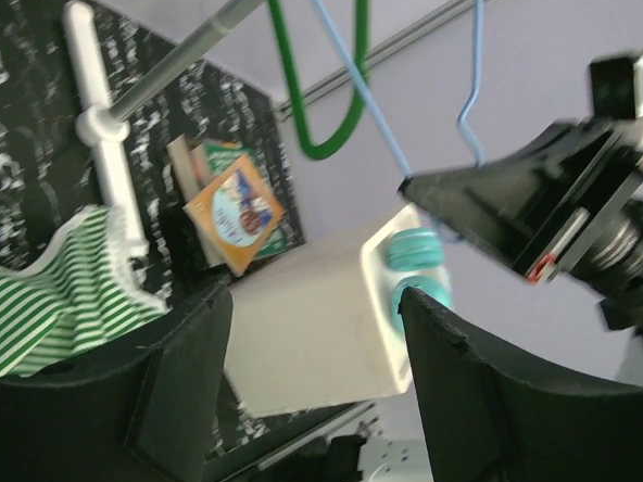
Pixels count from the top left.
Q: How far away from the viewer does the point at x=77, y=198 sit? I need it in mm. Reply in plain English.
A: The z-distance from the camera to the point at x=77, y=198 is 523mm.
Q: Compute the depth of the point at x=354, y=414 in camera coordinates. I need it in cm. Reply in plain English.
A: The camera sees the point at x=354, y=414 at a depth of 86.7cm.
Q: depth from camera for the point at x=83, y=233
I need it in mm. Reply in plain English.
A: The camera is separated from the point at x=83, y=233 by 487mm.
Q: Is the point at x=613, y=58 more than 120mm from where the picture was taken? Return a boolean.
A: True
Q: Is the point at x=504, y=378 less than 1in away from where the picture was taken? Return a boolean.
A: False
